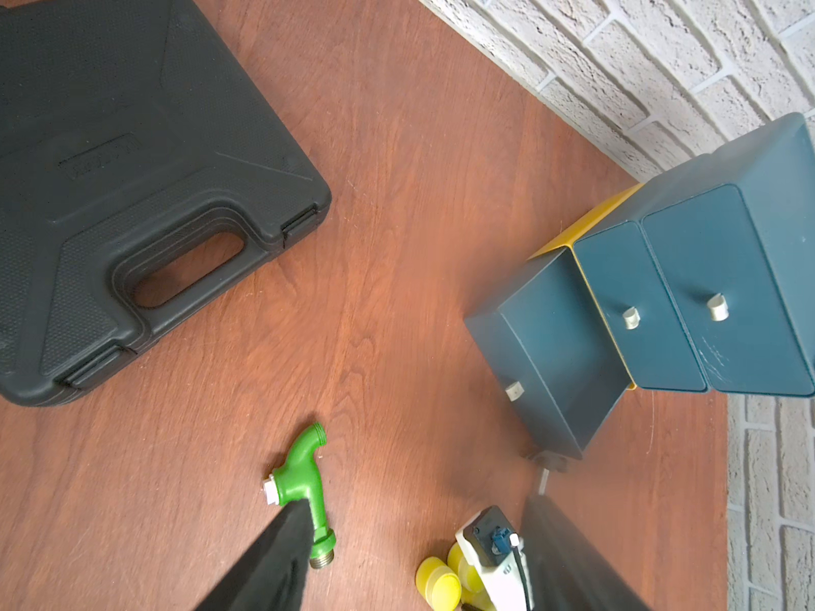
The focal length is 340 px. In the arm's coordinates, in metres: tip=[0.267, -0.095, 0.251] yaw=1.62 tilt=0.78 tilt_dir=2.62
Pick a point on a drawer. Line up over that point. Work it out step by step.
Drawer: pixel (613, 253)
Going straight down, the gripper lands at: (293, 417)
Gap right in the image ≈ 0.282 m
Gap up in the image ≈ 0.146 m
Image right, in the arm's axes = (cos(yaw), sin(yaw)) = (cos(1.62), sin(1.62)) = (-0.049, 0.999)
Image up, in the arm's axes = (-sin(yaw), cos(yaw)) = (-0.999, -0.049)
Move = gap right × image right + gap up × image up = 0.282 × (-0.049, 0.999) + 0.146 × (-0.999, -0.049) = (-0.160, 0.275) m
Target = tip + move = (0.267, -0.095) + (-0.160, 0.275) = (0.107, 0.180) m
Distance to move = √((-0.160)² + 0.275²) = 0.318 m
Already lined up (within 0.02 m)? 0.318 ≥ 0.02, so no
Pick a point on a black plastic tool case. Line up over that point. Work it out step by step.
Black plastic tool case: pixel (117, 147)
Going straight down, the gripper lands at: (293, 417)
Gap right in the image ≈ -0.125 m
Gap up in the image ≈ 0.170 m
Image right, in the arm's axes = (cos(yaw), sin(yaw)) = (cos(1.62), sin(1.62)) = (-0.049, 0.999)
Image up, in the arm's axes = (-sin(yaw), cos(yaw)) = (-0.999, -0.049)
Move = gap right × image right + gap up × image up = -0.125 × (-0.049, 0.999) + 0.170 × (-0.999, -0.049) = (-0.164, -0.133) m
Target = tip + move = (0.267, -0.095) + (-0.164, -0.133) = (0.103, -0.228) m
Distance to move = √((-0.164)² + (-0.133)²) = 0.211 m
Already lined up (within 0.02 m)? 0.211 ≥ 0.02, so no
